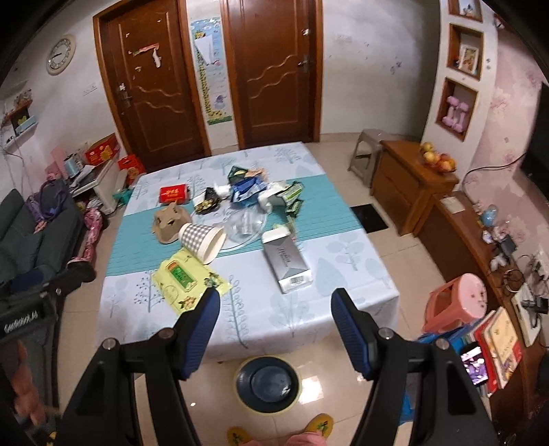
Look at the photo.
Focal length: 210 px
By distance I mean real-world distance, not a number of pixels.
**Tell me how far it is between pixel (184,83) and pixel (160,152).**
I'd say 0.8 m.

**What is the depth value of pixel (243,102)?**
Roughly 1.8 m from the viewpoint.

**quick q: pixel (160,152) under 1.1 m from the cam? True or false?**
False.

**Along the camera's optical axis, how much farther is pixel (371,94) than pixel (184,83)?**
Close to 0.3 m.

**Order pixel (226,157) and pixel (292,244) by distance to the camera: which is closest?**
Pixel (292,244) sits closer.

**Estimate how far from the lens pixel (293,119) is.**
Estimated at 2.1 m.

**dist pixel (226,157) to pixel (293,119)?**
~1.8 m

